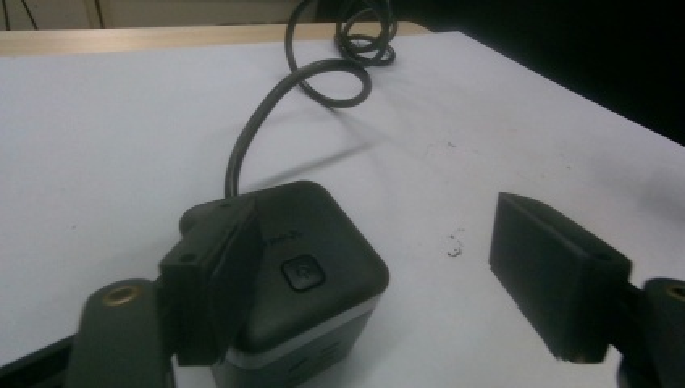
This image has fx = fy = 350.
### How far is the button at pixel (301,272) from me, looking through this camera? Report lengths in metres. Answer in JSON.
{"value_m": 0.114}

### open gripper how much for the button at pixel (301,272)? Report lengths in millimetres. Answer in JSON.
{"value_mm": 11}

